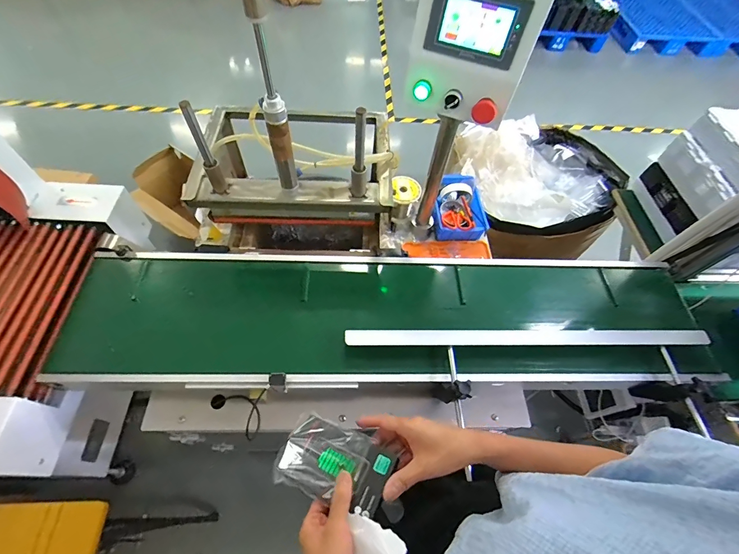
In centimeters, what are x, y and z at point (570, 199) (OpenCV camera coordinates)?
(73.6, -28.2, 127.6)

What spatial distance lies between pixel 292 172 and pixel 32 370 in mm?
644

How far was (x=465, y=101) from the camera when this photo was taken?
576 millimetres

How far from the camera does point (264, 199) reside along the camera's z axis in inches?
25.79

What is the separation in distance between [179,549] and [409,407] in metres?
0.963

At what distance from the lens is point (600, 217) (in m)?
1.185

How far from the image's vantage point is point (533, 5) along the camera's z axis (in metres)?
0.464

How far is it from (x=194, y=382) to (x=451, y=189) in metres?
0.761

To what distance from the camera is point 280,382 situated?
67.0cm

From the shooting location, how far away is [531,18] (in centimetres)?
48.1

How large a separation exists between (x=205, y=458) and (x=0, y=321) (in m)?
0.781

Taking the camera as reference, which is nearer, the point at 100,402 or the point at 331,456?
the point at 331,456

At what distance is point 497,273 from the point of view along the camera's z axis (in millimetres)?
820

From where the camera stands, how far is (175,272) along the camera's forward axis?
2.574ft

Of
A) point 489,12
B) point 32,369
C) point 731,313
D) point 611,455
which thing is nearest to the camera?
point 611,455

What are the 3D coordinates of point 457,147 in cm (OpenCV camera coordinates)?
(35.4, -52.0, 140.2)

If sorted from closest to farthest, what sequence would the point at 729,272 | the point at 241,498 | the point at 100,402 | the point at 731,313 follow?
the point at 731,313 → the point at 729,272 → the point at 100,402 → the point at 241,498

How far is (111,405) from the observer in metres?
1.142

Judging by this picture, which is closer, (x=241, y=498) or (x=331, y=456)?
(x=331, y=456)

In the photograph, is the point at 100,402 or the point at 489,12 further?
the point at 100,402

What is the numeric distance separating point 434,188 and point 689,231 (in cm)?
63.9

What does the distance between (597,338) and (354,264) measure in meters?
0.541

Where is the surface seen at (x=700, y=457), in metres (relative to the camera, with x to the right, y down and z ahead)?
(0.264, 0.145, 0.279)
